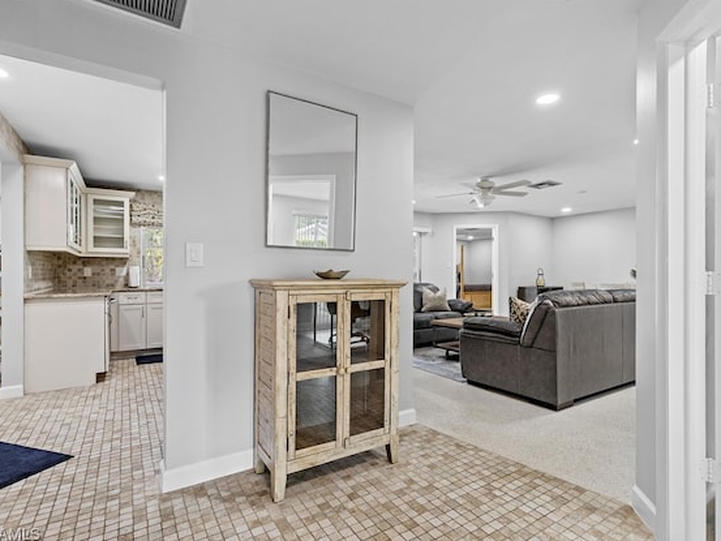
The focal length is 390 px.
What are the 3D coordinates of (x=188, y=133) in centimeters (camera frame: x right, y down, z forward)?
(-91, -72, 208)

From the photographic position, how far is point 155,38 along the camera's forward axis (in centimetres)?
200

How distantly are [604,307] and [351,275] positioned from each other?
238cm

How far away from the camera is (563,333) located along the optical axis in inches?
123

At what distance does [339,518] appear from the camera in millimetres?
1750

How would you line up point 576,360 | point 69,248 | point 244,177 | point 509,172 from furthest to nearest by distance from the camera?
point 509,172 → point 69,248 → point 576,360 → point 244,177

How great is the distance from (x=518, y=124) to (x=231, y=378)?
3.11 metres

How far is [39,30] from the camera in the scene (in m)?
1.77

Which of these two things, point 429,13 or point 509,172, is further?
point 509,172

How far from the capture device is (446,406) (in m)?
3.24

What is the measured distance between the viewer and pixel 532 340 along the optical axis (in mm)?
3266

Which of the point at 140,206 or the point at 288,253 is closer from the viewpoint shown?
the point at 288,253

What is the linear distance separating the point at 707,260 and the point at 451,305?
5137 millimetres

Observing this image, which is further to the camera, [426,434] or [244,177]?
[426,434]

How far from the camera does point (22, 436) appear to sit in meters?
2.66

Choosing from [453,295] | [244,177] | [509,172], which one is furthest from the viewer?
[453,295]

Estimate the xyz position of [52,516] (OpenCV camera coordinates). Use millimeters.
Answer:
(-1378, 1105, 1779)

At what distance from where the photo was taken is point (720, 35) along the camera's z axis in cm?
155

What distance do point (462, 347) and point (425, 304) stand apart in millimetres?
2385

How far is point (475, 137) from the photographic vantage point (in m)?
3.84

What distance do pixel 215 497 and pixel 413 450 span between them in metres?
1.15

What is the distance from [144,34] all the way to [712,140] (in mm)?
2604

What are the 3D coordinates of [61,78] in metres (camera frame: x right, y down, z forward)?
(-1.95, -1.25, 2.60)
